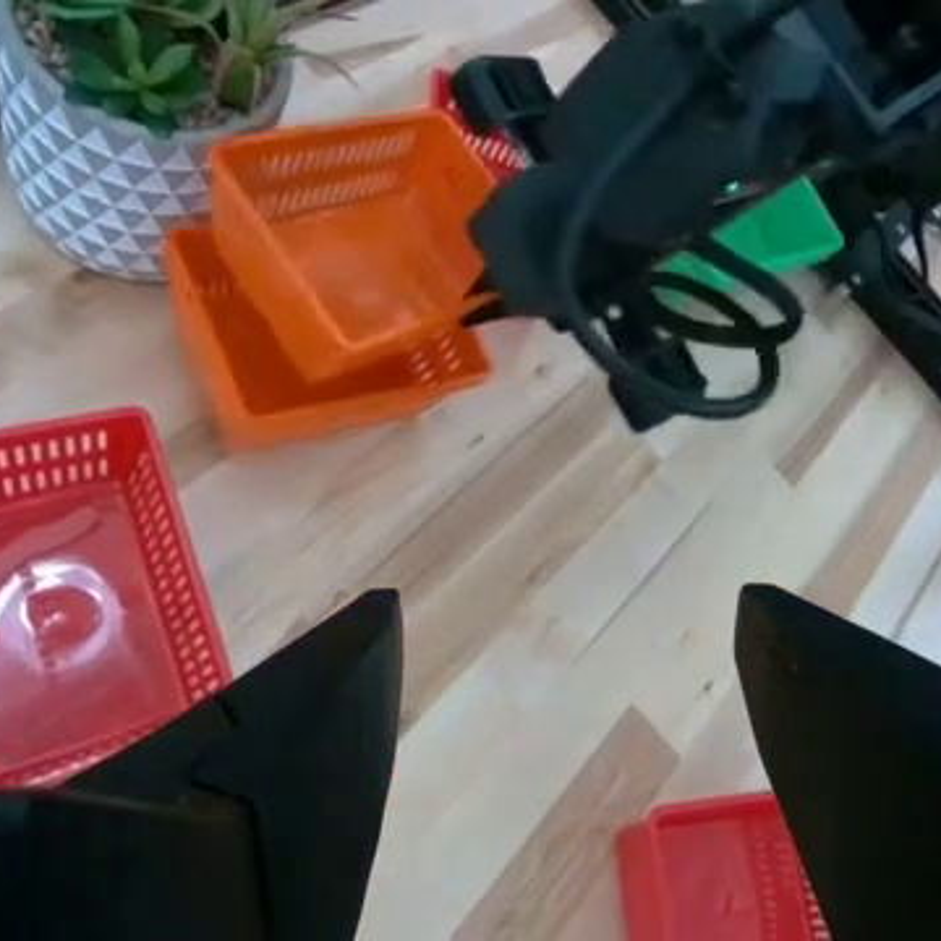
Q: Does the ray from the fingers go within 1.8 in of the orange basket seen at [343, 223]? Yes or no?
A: no
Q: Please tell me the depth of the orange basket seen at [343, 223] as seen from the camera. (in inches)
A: 19.2
